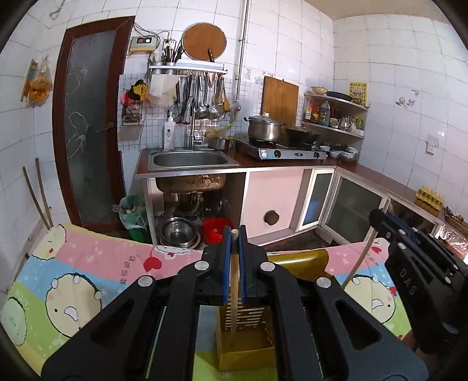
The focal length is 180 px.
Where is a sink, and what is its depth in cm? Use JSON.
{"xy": [190, 160], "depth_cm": 108.0}
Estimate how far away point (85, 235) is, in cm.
33.3
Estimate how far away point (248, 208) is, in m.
1.23
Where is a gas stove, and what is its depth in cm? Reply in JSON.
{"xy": [281, 152], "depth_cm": 117.5}
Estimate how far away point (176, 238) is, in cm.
113.0
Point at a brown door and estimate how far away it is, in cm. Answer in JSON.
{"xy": [88, 123], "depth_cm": 98.1}
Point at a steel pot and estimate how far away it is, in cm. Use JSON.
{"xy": [265, 127], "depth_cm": 118.7}
